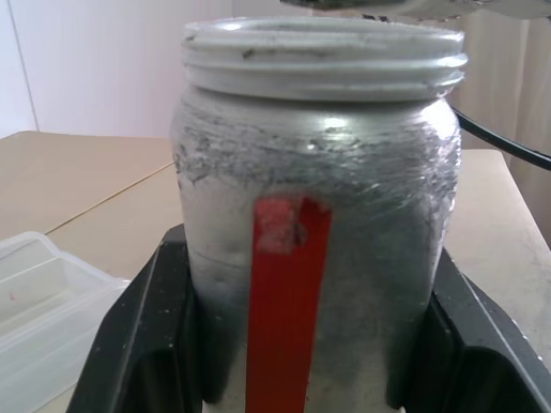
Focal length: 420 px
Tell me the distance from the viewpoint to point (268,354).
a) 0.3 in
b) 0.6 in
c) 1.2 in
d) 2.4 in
d) 2.4 in
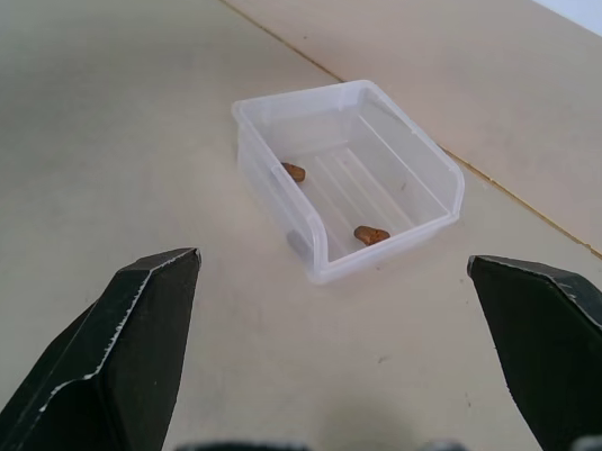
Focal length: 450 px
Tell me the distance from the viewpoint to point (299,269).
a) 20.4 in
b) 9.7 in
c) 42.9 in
b) 9.7 in
